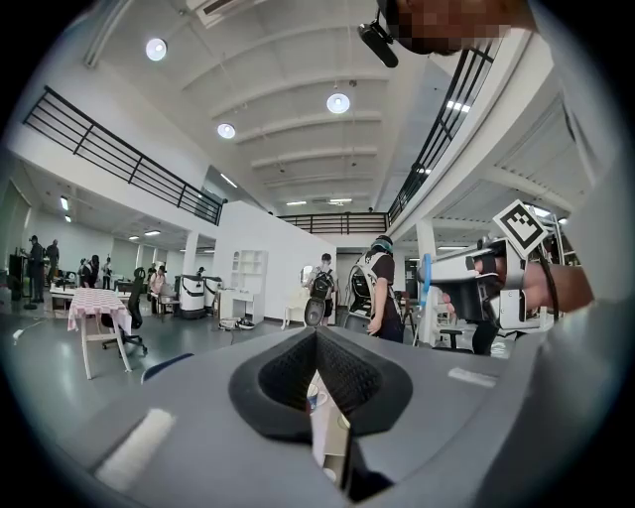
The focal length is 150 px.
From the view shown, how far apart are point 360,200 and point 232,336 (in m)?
8.744

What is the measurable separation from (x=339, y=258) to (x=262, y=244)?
10.232 feet

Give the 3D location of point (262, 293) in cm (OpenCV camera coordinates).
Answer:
(-138.8, 105.0, 366.0)

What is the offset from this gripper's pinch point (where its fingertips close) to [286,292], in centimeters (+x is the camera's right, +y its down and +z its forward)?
(-78.6, 97.3, 363.9)

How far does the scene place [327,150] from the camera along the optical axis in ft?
17.233

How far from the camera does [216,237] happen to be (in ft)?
14.154

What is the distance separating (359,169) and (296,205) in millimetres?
4326

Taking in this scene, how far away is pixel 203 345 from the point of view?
178.7cm

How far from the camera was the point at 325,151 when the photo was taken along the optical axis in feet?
17.257

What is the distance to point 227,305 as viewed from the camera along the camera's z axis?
3.250 meters

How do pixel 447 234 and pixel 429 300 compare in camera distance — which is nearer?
pixel 429 300

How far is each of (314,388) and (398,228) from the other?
4214 mm

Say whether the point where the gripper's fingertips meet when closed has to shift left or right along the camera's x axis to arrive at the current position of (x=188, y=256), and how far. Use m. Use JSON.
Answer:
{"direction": "left", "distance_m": 3.521}

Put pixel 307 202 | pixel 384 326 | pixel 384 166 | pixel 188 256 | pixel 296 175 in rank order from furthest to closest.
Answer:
pixel 307 202, pixel 296 175, pixel 384 166, pixel 188 256, pixel 384 326

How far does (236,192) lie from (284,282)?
18.293ft

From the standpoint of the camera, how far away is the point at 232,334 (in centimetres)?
244.7

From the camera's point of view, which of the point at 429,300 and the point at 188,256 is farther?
the point at 188,256

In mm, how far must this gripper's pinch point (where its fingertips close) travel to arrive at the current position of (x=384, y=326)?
1338

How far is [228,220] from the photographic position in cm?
433.4

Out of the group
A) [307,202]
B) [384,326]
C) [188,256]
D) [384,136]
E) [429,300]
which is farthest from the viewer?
[307,202]

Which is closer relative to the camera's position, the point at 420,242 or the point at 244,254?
the point at 420,242

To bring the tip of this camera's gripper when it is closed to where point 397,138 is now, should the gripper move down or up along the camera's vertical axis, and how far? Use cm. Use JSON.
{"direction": "up", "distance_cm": 320.5}

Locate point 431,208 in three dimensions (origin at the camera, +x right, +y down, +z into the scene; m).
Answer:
(1.916, -0.731, 2.095)

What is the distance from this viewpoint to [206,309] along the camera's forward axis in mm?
3322

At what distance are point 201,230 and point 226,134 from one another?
2838mm

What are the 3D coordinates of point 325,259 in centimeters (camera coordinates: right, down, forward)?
(15.7, 11.5, 245.8)

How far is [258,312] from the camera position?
3.414 m
